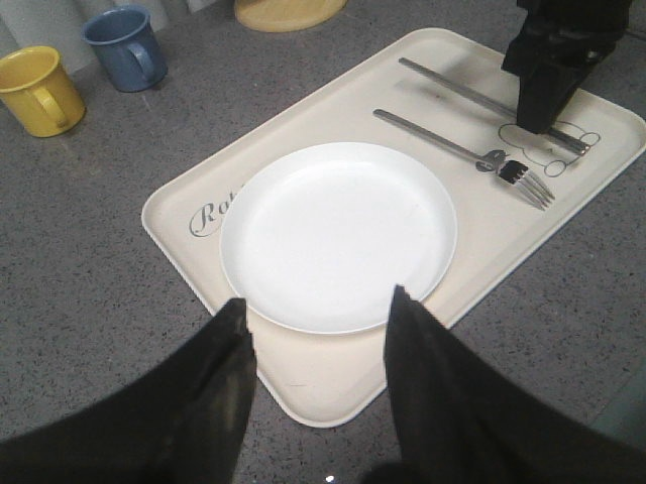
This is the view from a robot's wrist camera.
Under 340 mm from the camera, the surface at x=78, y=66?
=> no
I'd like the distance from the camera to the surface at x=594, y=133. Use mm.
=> 431 mm
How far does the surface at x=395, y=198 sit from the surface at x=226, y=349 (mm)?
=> 329 mm
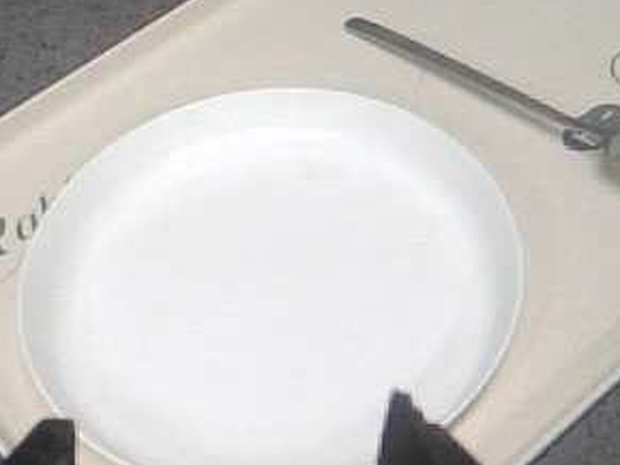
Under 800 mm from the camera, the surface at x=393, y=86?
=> yes
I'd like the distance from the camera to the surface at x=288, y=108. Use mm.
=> 444 mm
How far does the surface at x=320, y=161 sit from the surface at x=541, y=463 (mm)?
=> 153 mm
